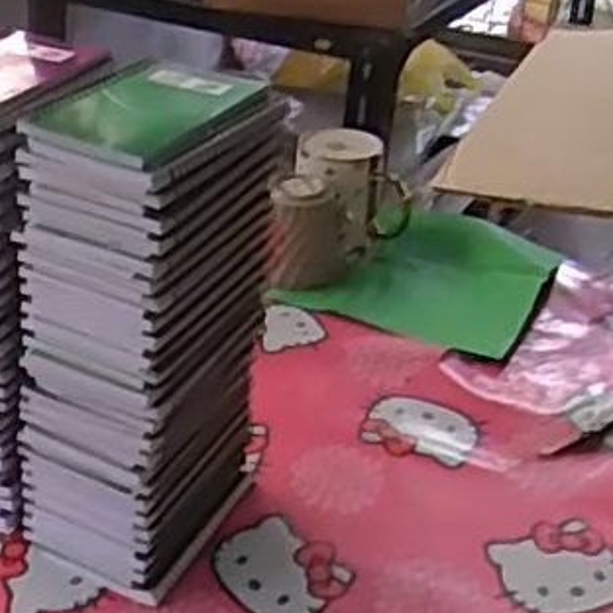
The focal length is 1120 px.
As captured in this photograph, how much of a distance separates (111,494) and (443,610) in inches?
8.00

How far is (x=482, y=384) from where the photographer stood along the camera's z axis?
872mm

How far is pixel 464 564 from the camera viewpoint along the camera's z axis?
712 mm

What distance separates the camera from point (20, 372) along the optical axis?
638mm

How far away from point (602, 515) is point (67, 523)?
0.339 metres

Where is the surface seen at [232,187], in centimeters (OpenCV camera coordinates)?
(-3.9, -6.4, 59.9)

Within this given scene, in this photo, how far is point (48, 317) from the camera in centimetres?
60.5

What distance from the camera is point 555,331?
0.954 metres

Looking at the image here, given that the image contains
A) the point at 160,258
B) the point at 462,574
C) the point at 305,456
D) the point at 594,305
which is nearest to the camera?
the point at 160,258

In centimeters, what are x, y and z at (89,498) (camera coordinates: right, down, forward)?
(-12.6, 11.1, 65.4)

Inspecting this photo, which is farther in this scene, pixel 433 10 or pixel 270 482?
pixel 433 10

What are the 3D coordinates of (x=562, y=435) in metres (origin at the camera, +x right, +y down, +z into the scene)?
(0.177, 0.088, 0.826)

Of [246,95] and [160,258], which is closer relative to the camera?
[160,258]

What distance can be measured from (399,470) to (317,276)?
265mm

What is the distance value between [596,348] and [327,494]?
29.1 cm

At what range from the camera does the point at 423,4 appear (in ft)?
3.625

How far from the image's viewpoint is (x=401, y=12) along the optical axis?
1076mm

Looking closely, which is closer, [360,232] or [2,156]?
[2,156]

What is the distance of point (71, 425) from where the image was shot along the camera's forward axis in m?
0.634

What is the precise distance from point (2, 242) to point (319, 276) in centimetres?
44.2

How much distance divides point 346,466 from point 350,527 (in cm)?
6.3

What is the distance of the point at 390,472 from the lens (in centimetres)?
78.1

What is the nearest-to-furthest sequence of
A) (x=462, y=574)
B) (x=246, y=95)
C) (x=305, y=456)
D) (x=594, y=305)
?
(x=246, y=95) < (x=462, y=574) < (x=305, y=456) < (x=594, y=305)
